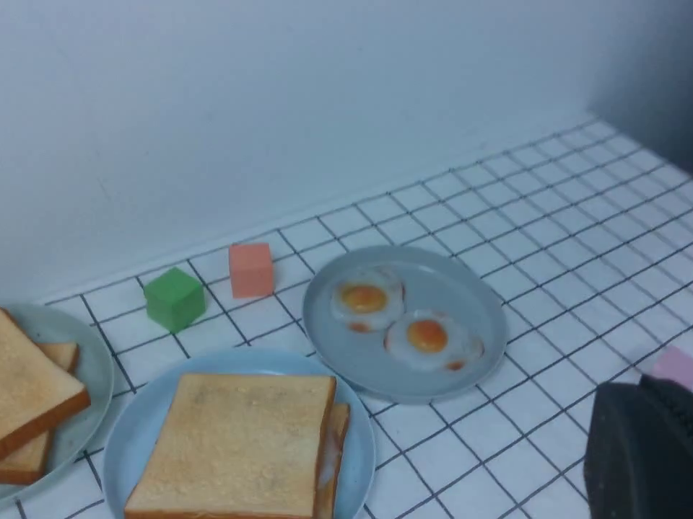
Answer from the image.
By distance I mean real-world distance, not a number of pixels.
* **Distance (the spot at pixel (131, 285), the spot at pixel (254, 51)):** 0.238 m
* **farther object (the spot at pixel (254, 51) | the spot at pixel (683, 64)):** the spot at pixel (683, 64)
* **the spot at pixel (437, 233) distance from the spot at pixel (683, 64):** 0.601 m
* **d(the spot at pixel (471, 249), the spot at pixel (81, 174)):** 0.389 m
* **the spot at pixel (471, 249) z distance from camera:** 0.703 m
